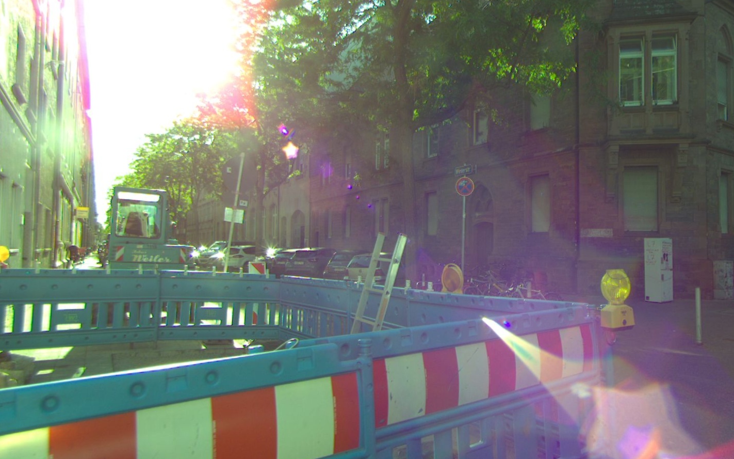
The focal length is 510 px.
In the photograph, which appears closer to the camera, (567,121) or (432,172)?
(567,121)

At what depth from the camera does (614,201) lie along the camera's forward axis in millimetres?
15575

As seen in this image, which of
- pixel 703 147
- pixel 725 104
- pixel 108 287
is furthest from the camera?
pixel 725 104

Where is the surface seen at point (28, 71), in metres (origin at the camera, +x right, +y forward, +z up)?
(-8.66, 13.37, 3.89)

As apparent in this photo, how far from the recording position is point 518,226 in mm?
18437

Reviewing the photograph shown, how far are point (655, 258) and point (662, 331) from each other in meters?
5.37

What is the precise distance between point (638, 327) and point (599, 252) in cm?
624

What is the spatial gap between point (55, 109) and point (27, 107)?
25.8 feet

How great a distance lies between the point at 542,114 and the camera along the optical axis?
17710 mm

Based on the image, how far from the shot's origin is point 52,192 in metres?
20.0

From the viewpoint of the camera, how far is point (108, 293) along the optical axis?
715cm

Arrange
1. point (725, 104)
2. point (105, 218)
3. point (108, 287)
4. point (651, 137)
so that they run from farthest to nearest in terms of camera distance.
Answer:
1. point (725, 104)
2. point (651, 137)
3. point (105, 218)
4. point (108, 287)

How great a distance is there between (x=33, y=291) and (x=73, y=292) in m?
0.44

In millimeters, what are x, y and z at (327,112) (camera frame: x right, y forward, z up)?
(-1520, 20000, 4421)

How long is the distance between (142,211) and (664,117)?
46.7ft

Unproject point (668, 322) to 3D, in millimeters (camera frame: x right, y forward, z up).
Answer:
(6330, 10385, -1872)

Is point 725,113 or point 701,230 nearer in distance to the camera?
point 701,230

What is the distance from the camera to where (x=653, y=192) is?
15.4 meters

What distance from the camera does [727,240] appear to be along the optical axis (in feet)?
53.2

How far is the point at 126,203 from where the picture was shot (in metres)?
10.3

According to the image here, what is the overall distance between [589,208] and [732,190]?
5.43 m

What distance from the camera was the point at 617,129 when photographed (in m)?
14.8

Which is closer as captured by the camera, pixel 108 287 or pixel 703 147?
pixel 108 287
